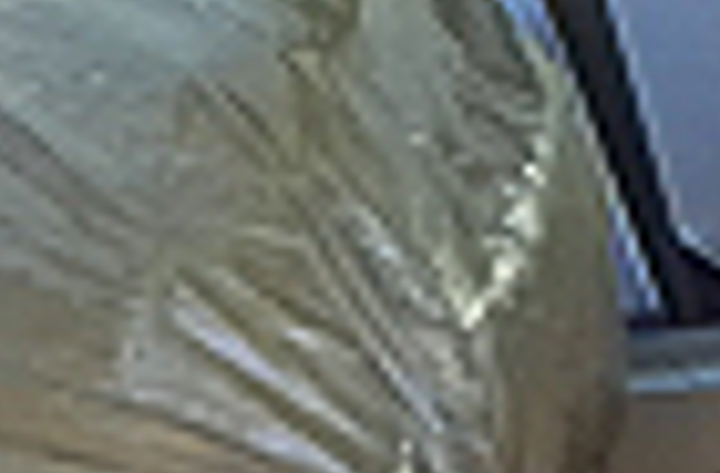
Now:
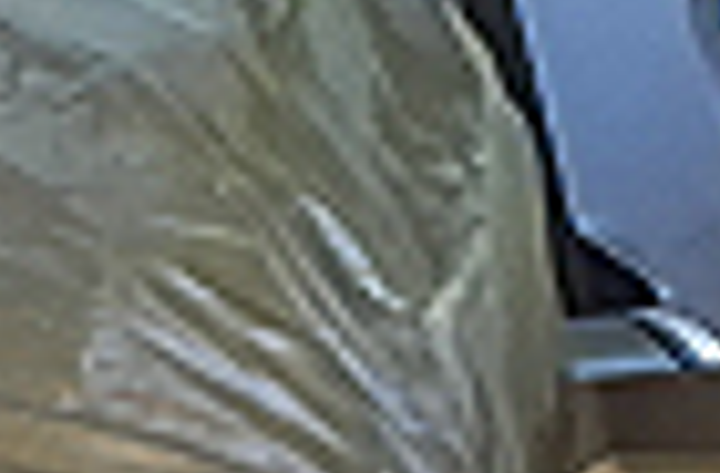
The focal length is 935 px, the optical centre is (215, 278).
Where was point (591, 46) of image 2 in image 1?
[685, 64]
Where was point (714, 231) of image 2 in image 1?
out of view
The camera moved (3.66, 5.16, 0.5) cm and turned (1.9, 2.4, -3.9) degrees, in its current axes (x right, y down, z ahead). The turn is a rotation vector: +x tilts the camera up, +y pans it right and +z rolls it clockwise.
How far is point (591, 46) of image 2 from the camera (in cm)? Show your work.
Match in image 1: (685, 64)
Lens distortion: small
With the camera's turn undone = (685, 64) rotated by (-1.9, -2.4, 3.9) degrees = (646, 131)
Disparity in y = 131 - 46 = 85 px
Pixels from centre = 131 - 278 = -147 px
Depth = (focal length · move down - pixels from centre · move ahead) / disparity = (935 · 5.16 - (-147) · 0.5) / 85 = (4824.6 - (-73.5)) / 85 = 4898.1 / 85 = 57.6 cm
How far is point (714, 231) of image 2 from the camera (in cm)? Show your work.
Match in image 1: out of view, so can't triangulate
Estimated depth ≈ 56.4 cm
